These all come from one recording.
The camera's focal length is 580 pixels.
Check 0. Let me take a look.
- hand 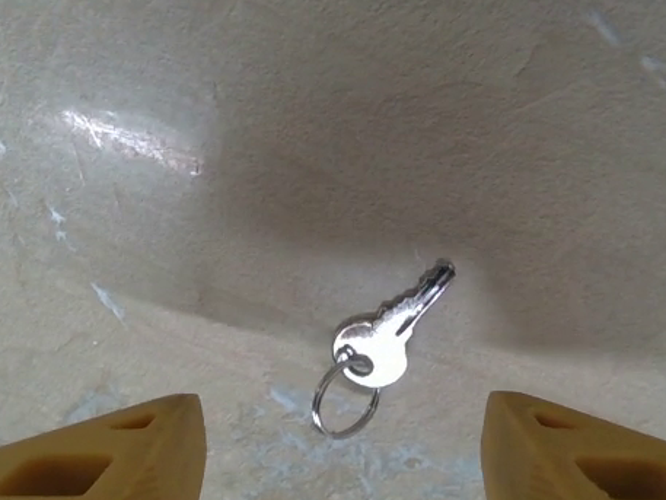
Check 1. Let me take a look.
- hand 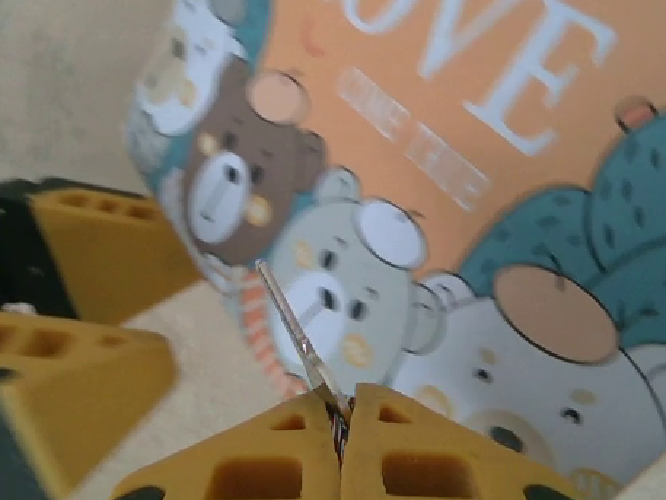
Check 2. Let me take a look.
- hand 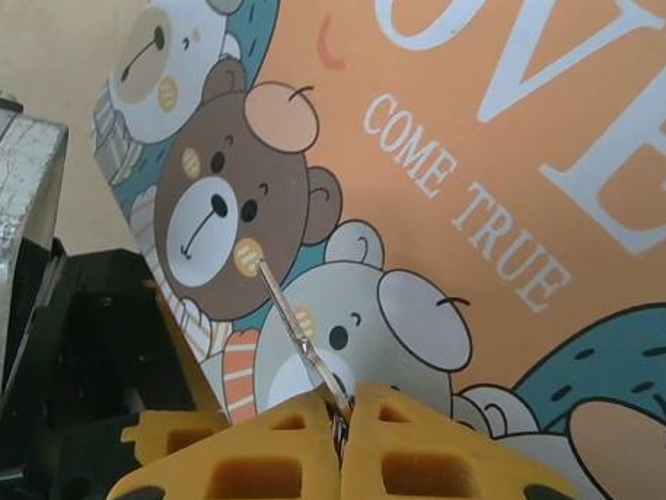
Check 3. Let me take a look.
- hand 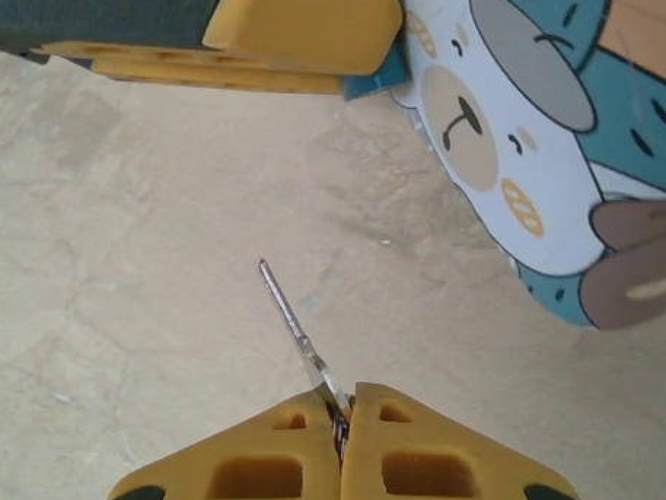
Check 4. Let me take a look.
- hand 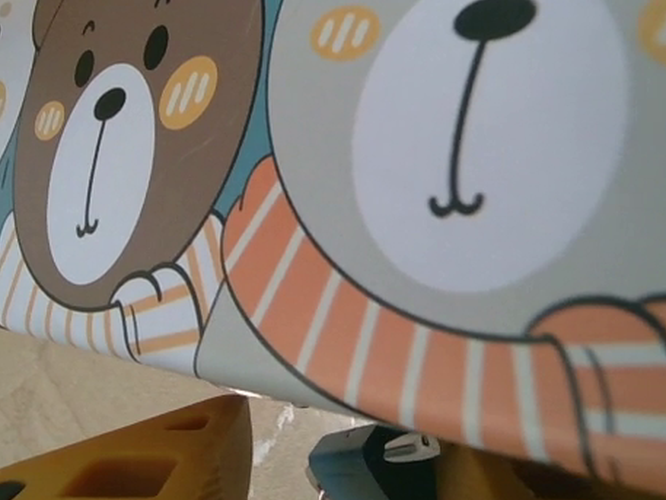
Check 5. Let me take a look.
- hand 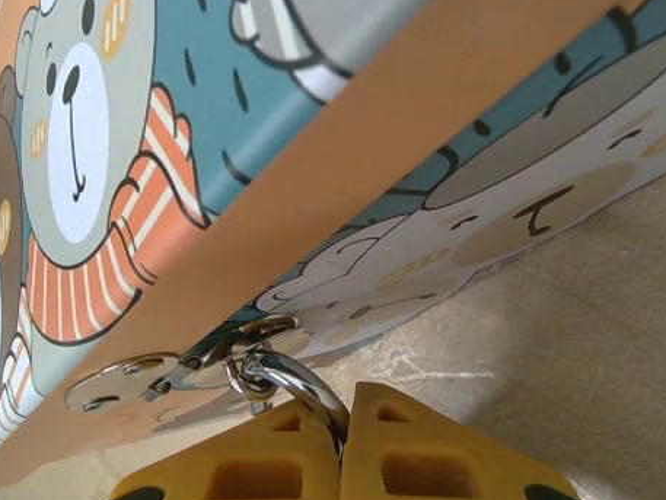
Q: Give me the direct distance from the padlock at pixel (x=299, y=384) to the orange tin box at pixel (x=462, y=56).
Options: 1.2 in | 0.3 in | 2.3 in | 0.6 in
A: 2.3 in
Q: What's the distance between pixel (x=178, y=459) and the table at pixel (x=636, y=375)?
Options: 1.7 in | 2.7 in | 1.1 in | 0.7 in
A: 2.7 in
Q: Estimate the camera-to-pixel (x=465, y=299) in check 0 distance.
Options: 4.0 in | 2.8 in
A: 4.0 in
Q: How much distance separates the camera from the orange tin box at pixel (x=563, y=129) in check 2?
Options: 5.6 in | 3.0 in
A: 3.0 in
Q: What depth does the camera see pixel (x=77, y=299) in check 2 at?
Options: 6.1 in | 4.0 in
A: 6.1 in
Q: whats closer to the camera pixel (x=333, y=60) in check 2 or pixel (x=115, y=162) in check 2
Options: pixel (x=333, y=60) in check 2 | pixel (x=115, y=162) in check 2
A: pixel (x=333, y=60) in check 2
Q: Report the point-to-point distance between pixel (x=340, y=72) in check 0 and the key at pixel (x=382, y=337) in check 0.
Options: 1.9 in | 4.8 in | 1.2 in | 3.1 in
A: 1.9 in
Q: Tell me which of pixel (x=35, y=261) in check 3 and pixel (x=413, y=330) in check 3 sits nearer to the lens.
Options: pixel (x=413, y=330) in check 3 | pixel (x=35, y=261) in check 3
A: pixel (x=413, y=330) in check 3
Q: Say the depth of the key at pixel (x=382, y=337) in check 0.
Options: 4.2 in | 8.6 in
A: 4.2 in
